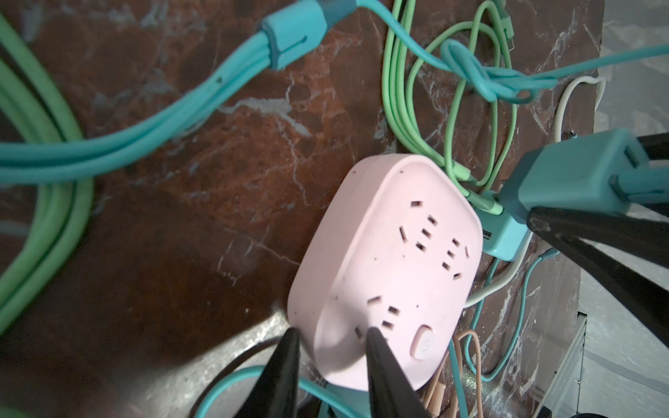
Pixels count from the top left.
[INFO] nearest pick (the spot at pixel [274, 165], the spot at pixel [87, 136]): the spot at pixel [87, 136]
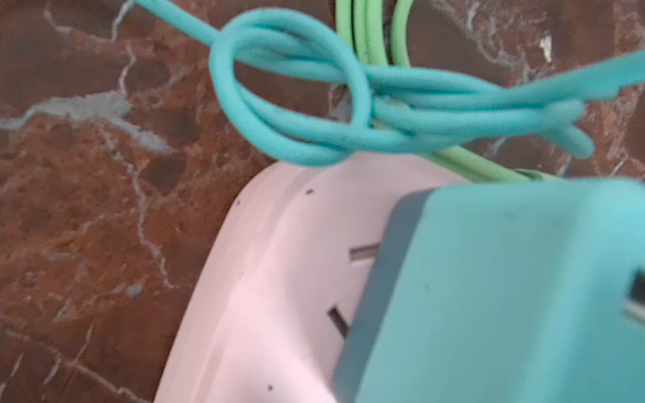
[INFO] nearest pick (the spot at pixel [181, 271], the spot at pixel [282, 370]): the spot at pixel [282, 370]
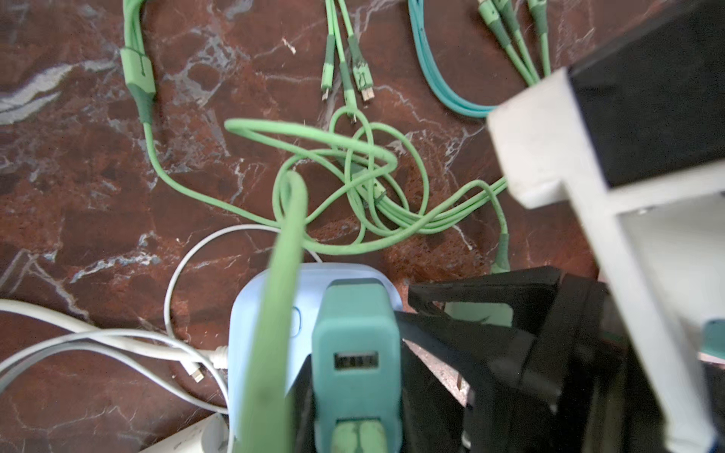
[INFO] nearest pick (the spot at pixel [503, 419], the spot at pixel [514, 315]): the spot at pixel [503, 419]
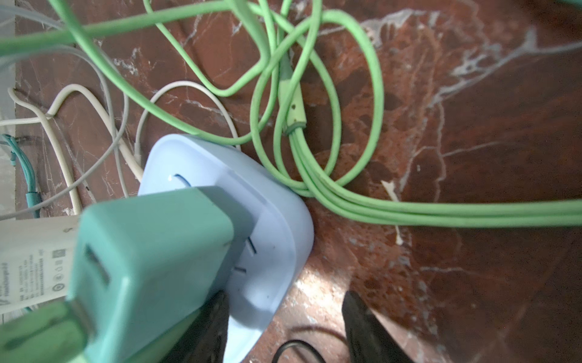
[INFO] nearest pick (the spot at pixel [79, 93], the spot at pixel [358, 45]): the spot at pixel [358, 45]
